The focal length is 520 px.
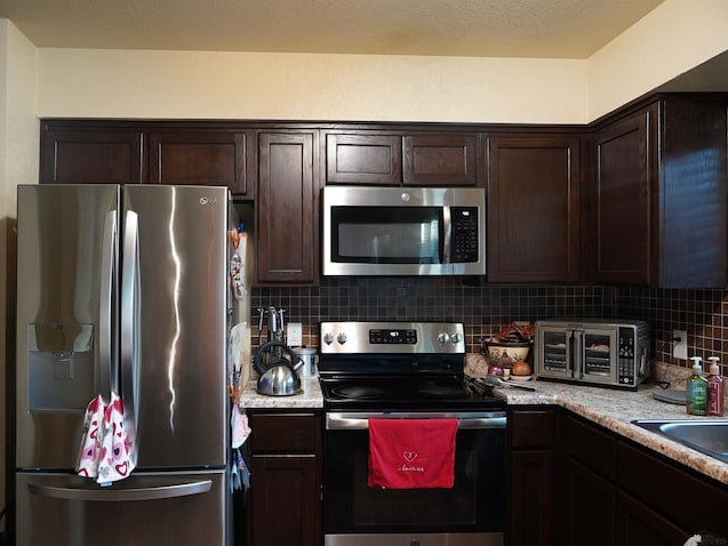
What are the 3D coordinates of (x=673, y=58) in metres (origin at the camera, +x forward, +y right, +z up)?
(1.93, 1.15, 0.80)

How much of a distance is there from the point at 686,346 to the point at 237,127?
2.26 m

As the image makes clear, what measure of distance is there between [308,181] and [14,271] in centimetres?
131

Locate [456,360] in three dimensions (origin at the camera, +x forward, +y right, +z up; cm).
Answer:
(270, 48, -45)

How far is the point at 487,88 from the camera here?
248cm

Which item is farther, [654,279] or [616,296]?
[616,296]

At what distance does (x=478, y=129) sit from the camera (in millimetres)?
2493

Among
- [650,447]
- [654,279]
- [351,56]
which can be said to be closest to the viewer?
[650,447]

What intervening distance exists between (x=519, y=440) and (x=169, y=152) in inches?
79.2

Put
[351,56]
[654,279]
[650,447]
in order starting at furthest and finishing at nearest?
[351,56]
[654,279]
[650,447]

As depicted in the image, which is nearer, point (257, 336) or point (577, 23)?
point (577, 23)

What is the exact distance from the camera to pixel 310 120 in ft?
7.93

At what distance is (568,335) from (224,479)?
161 cm

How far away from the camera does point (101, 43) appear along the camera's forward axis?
91.8 inches

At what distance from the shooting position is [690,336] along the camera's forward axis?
7.50 feet

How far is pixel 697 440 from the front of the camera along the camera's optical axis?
1.77m

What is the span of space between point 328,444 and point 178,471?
1.90 ft

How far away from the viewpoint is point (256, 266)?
2417 millimetres

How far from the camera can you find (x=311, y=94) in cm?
242

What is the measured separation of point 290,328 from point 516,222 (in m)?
1.25

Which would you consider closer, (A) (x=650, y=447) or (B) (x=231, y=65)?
(A) (x=650, y=447)

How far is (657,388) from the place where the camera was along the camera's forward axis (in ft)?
7.57

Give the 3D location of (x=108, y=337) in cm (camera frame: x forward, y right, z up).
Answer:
(184, -91, -23)
